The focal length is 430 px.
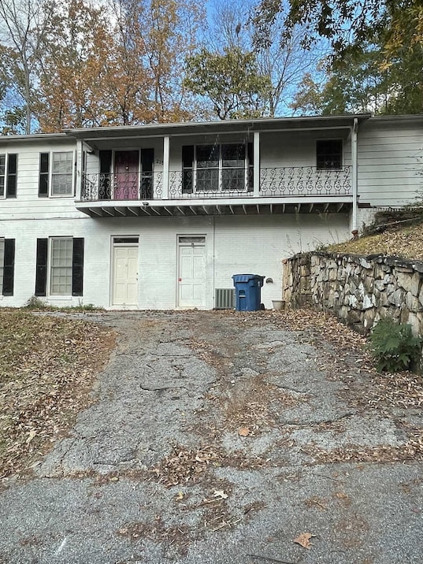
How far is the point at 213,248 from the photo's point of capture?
41.9 feet

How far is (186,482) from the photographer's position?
2.85 metres

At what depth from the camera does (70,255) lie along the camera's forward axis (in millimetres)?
13284

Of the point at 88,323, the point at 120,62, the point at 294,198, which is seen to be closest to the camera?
the point at 88,323

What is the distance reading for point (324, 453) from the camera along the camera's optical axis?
3125mm

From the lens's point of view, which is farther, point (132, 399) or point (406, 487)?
point (132, 399)

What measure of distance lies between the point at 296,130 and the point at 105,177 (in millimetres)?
5837

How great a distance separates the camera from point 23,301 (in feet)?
43.4

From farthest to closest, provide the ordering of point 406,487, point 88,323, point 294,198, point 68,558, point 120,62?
point 120,62 > point 294,198 > point 88,323 > point 406,487 > point 68,558

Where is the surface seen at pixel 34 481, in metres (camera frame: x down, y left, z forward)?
(1.41, 1.25, 3.02)

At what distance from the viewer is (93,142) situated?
13.1 m

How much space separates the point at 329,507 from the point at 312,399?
1.59m

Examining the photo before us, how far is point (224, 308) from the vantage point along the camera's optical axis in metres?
12.6

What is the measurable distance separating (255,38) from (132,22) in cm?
1288

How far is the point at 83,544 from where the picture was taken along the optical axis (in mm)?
2305

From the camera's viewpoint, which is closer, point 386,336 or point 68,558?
point 68,558

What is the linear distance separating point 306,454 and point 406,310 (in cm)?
225

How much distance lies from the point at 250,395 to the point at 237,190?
9396 mm

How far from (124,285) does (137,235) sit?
1.57 meters

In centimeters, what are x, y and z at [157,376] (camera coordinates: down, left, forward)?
(109, 62, 492)

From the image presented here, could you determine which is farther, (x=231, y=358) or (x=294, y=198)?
(x=294, y=198)

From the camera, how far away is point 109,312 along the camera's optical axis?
11.0m

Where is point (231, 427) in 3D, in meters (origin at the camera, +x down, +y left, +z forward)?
(1.21, -0.17, 3.60)
